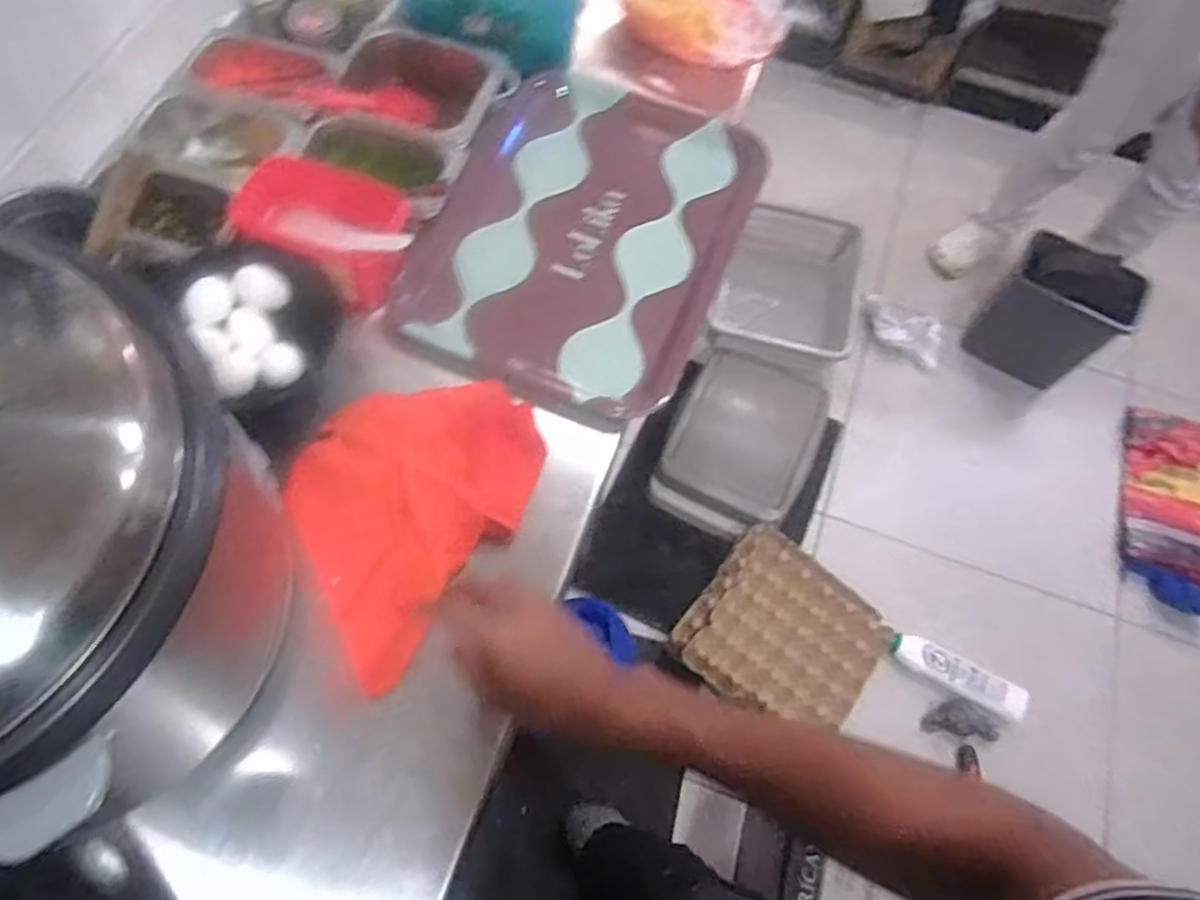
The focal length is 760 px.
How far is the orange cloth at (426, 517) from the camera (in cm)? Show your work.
Opposite edges: (532, 407), (342, 650)
Real size ≈ 27.3 cm
Size in pixels = sqrt((532 - 342)^2 + (650 - 407)^2) = 308 px
Distance = focal length * real size / size in pixels = 760 * 27.3 / 308 = 67.4 cm
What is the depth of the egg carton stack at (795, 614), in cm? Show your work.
Opposite edges: (707, 584), (859, 697)
Real size ≈ 33.7 cm
Size in pixels = sqrt((859 - 707)^2 + (697 - 584)^2) = 189 px
Distance = focal length * real size / size in pixels = 760 * 33.7 / 189 = 135.5 cm
